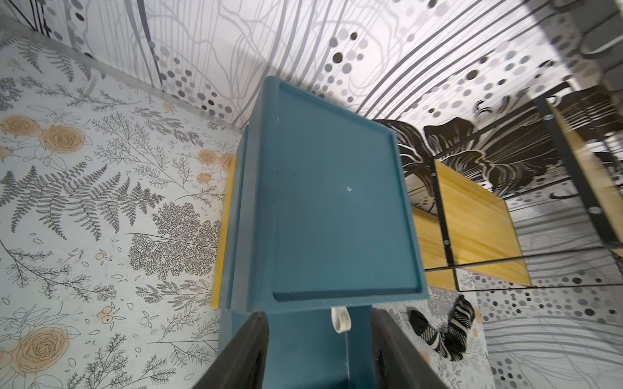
In this image, how far are the gripper's fingertips from the drawer @ 337,202?
a) 6.6 cm
b) 13.2 cm
b
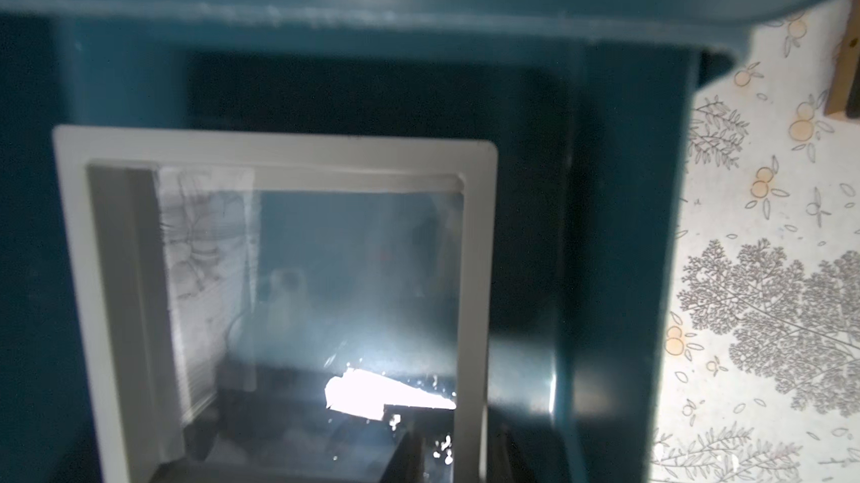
In this image, how far are the gripper's fingertips from the grey brooch box @ 109,320?
a) 2.1 cm
b) 10.4 cm
c) 4.7 cm
d) 22.7 cm
b
